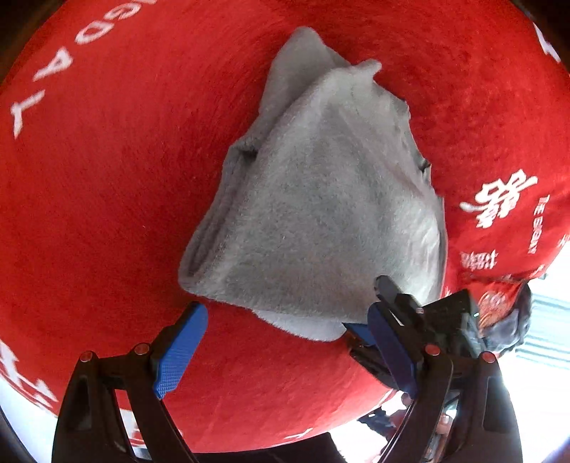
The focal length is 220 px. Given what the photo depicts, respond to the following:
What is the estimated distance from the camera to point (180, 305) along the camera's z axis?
131 mm

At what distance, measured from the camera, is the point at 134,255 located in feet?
0.367

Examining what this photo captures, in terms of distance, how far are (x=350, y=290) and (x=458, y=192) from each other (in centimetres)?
35.3

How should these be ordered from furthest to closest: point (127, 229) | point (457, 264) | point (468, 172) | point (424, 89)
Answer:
point (457, 264)
point (468, 172)
point (424, 89)
point (127, 229)

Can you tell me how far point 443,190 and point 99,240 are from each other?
495 millimetres

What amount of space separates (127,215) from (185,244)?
0.143 ft

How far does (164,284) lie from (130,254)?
30mm

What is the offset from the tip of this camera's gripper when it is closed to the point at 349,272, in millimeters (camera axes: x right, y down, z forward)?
(50, -9, 39)

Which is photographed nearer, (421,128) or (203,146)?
(203,146)

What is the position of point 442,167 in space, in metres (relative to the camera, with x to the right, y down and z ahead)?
(0.272, -0.126, 0.298)

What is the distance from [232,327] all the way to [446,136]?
1.208 ft

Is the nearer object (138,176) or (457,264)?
(138,176)

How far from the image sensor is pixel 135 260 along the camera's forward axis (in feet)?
0.368

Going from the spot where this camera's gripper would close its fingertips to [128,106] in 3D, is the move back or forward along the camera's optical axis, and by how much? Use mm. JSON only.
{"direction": "back", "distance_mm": 35}

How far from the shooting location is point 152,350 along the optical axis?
0.229ft

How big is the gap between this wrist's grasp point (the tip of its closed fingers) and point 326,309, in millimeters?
41

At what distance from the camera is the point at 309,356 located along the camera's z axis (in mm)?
191

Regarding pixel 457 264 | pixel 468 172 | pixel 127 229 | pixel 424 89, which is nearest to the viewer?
pixel 127 229

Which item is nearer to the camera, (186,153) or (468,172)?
(186,153)

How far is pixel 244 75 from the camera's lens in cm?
14.6

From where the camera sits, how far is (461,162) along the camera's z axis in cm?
26.3

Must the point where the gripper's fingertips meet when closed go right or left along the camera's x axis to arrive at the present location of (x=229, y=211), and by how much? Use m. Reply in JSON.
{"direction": "left", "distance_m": 0.034}

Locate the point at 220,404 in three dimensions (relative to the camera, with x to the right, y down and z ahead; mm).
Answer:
(-57, 140, 142)

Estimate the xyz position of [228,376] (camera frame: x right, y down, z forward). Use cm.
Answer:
(-4.7, 11.0, 14.7)

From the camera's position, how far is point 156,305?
4.77 inches

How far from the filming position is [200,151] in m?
0.133

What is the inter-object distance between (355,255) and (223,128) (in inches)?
5.64
